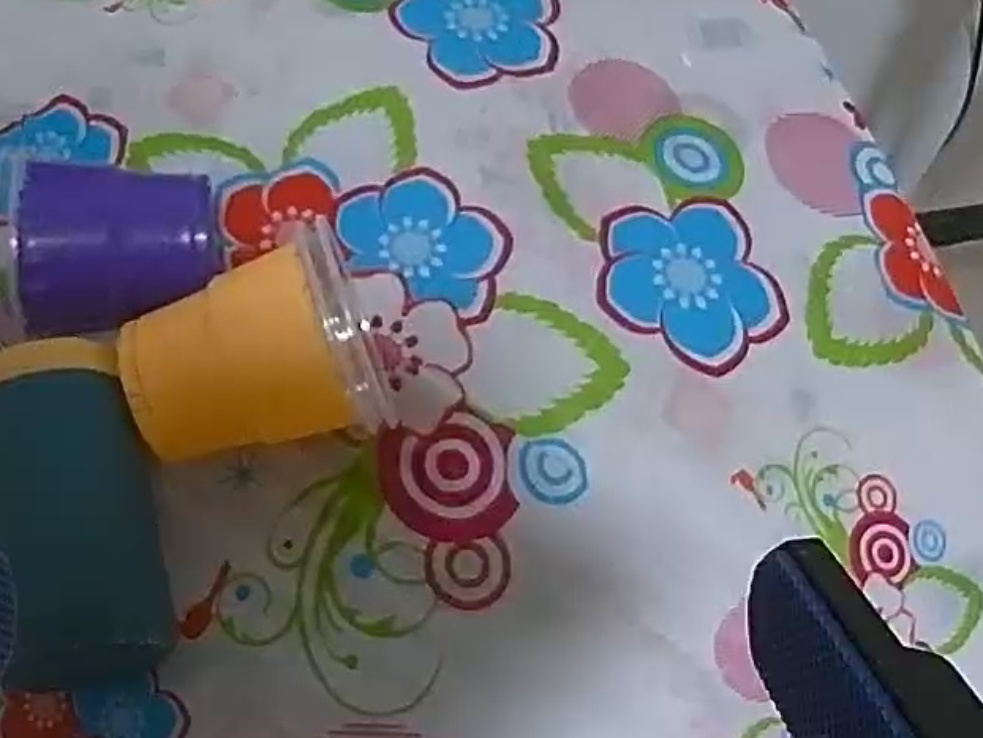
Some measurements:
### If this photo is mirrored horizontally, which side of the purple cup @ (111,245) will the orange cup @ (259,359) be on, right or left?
left

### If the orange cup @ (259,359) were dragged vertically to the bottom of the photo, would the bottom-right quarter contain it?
no

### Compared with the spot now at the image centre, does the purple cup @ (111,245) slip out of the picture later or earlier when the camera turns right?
earlier

